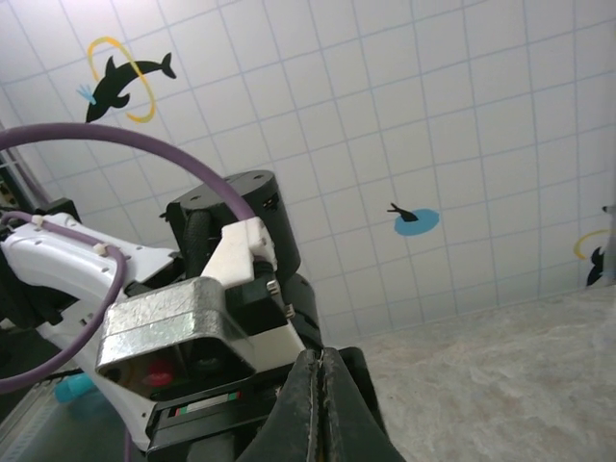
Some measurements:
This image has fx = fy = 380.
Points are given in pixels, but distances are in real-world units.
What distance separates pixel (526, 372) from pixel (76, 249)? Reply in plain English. Pixel (76, 249) lies at a distance from pixel (526, 372) of about 62 cm.
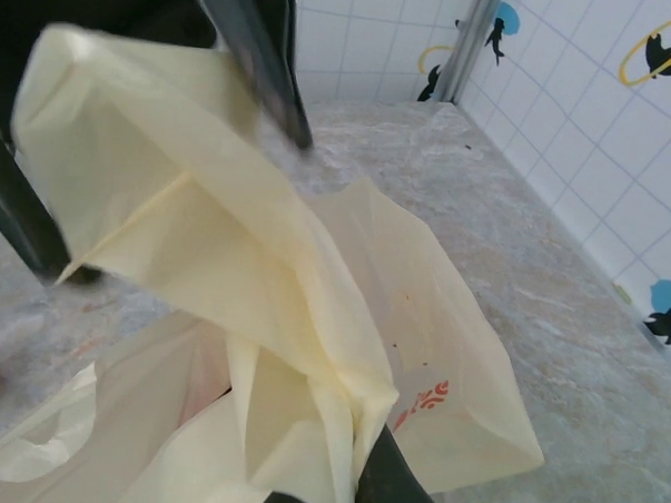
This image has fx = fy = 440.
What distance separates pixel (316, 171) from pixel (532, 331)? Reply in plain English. Pixel (532, 331) lies at a distance from pixel (316, 171) of about 35 cm.
